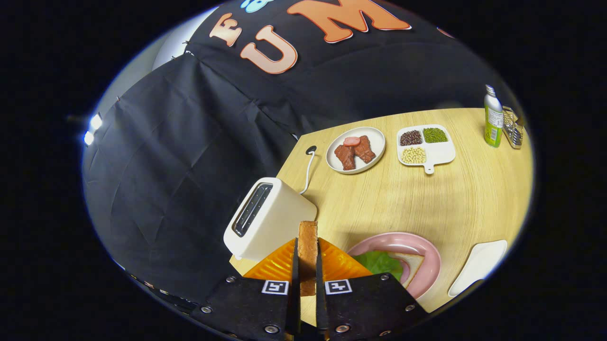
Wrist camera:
Where in the image can you see a white plate? Return JSON.
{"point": [377, 141]}
Which of the pink plate and point column 300, row 121 is the camera farther from? Return JSON.
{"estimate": "point column 300, row 121"}
Does the camera see the divided white dish at a greater distance than point column 369, row 257? Return JSON.
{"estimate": true}
